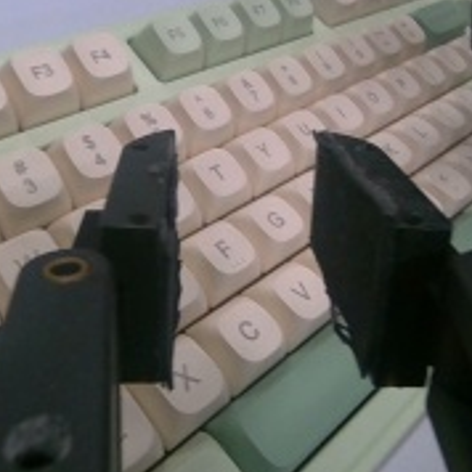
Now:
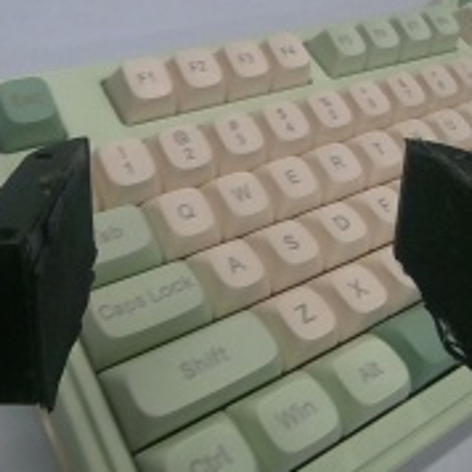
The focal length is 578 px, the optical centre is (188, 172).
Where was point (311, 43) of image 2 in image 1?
[135, 41]
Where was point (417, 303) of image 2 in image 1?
[266, 374]
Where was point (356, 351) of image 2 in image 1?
[182, 469]
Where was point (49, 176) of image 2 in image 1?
on the gripper
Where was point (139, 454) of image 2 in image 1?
out of view
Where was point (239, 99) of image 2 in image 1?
[39, 124]
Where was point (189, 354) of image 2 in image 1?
out of view
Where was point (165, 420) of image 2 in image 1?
out of view
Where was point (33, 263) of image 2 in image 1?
on the gripper
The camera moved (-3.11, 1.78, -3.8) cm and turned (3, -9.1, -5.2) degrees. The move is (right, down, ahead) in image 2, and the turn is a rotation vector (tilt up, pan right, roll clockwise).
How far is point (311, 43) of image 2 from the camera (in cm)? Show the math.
In image 1: (135, 41)
Lens distortion: small
Without the rotation = (135, 41) rotated by (-3, 9.1, 5.2) degrees = (238, 72)
Disparity in x = 238 − 311 = -73 px
Pixels from centre = 238 − 188 = 50 px
Depth = (focal length × move right − pixels from centre × move ahead) ÷ disparity = (578 × (-3.11) − 50 × (-3.8)) ÷ (-73) = (-1797.58 − (-190)) ÷ (-73) = -1607.58 ÷ (-73) = 22.0 cm
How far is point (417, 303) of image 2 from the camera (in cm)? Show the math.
In image 1: (266, 374)
Lens distortion: small
Without the rotation = (266, 374) rotated by (-3, 9.1, 5.2) degrees = (343, 427)
Disparity in y = 427 − 303 = 124 px
Pixels from centre = 427 − 172 = 255 px
Depth = (focal length × move down − pixels from centre × move ahead) ÷ disparity = (578 × 1.78 − 255 × (-3.8)) ÷ 124 = (1028.84 − (-969)) ÷ 124 = 1997.84 ÷ 124 = 16.1 cm
